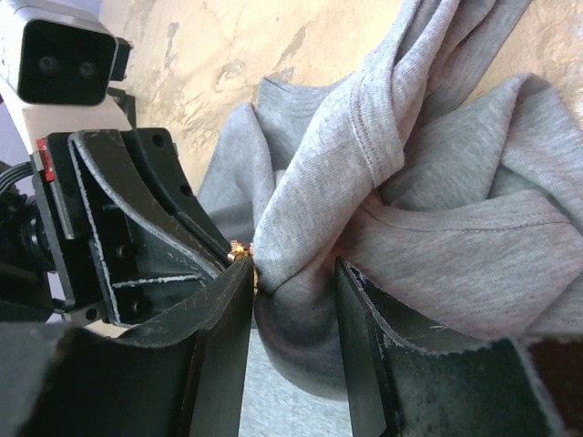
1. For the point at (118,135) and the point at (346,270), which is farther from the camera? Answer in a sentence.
Comparing the point at (346,270) and the point at (118,135), the more distant object is the point at (118,135).
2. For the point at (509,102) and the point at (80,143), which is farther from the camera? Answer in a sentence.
Comparing the point at (80,143) and the point at (509,102), the more distant object is the point at (80,143).
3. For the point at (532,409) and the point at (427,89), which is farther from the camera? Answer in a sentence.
Comparing the point at (427,89) and the point at (532,409), the more distant object is the point at (427,89).
